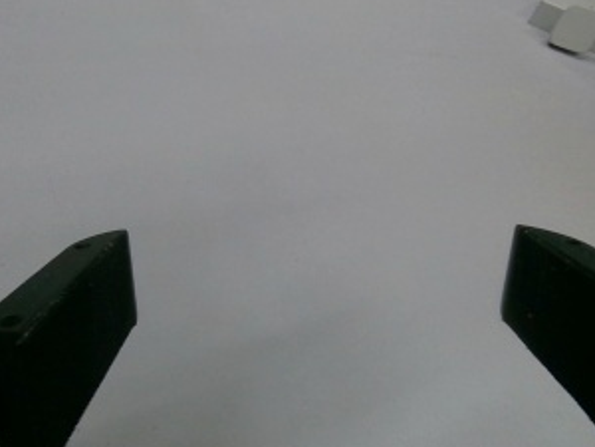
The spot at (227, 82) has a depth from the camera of 26.7 centimetres.
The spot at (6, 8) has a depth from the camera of 27.0 centimetres.
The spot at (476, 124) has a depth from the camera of 29.6 centimetres.
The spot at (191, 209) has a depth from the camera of 19.2 centimetres.
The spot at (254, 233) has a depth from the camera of 19.1 centimetres.
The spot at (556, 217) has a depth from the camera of 24.6 centimetres.
